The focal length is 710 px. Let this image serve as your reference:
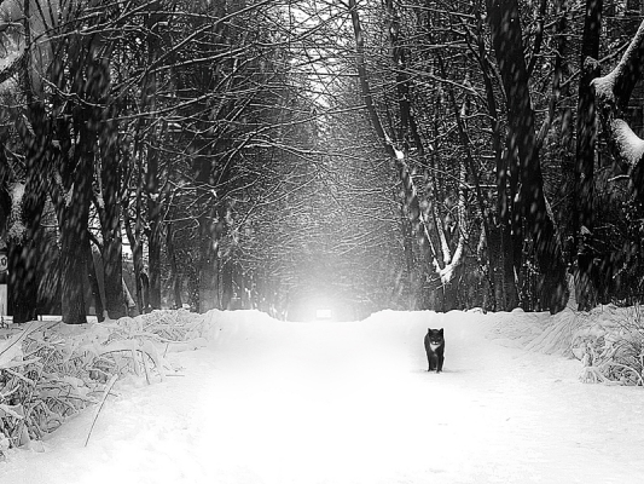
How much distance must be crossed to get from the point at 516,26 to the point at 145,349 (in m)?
11.2

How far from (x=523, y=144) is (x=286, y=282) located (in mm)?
56917

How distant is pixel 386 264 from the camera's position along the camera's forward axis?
51887 millimetres

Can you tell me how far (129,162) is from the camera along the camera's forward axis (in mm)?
24920

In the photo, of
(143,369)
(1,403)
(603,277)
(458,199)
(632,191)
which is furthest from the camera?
(458,199)

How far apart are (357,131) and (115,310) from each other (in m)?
18.2

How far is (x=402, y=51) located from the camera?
2429cm

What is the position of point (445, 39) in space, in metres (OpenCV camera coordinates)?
(4.15, -6.82, 23.90)

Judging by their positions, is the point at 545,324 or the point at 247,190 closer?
the point at 545,324

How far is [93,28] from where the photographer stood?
1075cm

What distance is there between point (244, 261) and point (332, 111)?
26098 millimetres

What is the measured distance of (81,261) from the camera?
15718 mm

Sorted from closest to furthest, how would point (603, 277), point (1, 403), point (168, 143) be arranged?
point (1, 403) → point (603, 277) → point (168, 143)

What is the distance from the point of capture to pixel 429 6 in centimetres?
2124

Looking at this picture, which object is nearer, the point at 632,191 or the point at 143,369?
the point at 143,369

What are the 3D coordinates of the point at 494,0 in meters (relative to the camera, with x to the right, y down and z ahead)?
(3.71, -5.17, 15.23)

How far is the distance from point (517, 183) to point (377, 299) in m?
49.2

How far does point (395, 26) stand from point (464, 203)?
7.20 metres

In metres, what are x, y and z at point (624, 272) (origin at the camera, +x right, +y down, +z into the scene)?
(8.29, 0.85, 19.46)

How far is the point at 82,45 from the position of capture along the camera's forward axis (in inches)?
546

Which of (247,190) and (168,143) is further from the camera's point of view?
(247,190)

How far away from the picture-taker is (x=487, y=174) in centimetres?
3047

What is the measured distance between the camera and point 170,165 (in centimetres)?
2471
